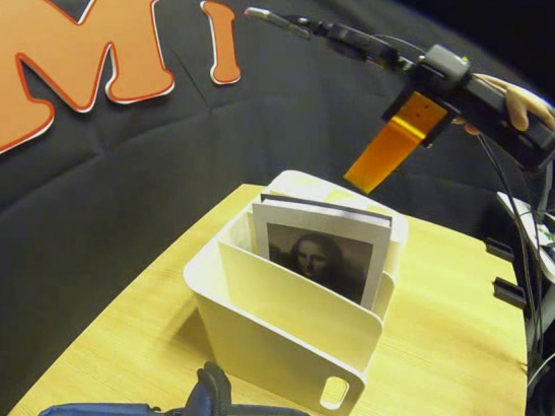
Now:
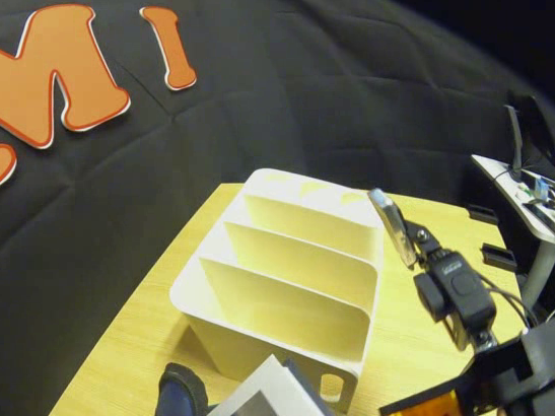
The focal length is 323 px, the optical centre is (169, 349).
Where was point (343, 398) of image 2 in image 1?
[344, 406]
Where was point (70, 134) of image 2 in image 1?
[110, 104]
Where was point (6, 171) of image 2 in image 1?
[41, 127]
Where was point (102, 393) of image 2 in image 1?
[92, 371]
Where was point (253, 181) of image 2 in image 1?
[279, 180]
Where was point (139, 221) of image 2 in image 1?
[159, 204]
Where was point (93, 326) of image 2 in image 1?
[93, 302]
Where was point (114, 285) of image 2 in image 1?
[121, 264]
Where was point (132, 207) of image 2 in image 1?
[155, 188]
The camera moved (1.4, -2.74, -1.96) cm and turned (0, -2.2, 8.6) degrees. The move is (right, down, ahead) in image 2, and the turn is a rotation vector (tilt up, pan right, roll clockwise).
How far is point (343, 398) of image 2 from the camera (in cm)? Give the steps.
Match in image 1: (344, 406)
Lens distortion: too large to triangulate
Depth ~ 35.5 cm
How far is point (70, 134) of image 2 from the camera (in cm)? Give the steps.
Match in image 1: (110, 104)
Lens distortion: too large to triangulate
Depth ~ 33.1 cm
